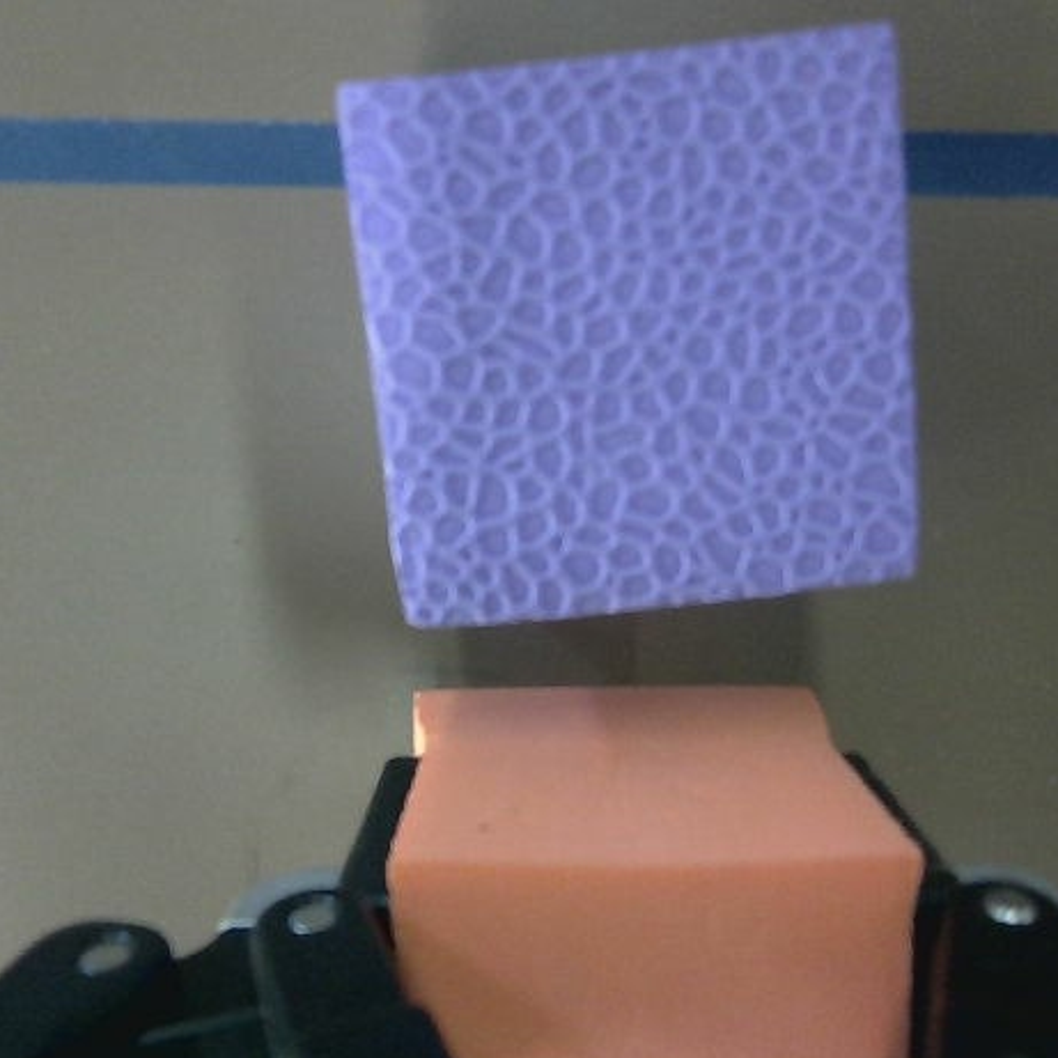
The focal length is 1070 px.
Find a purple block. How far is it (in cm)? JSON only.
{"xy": [636, 320], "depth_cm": 11.4}
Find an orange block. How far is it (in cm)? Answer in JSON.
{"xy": [648, 864], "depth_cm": 11.1}
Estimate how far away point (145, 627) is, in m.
0.185
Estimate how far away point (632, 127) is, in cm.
11.0
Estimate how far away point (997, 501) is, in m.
0.183
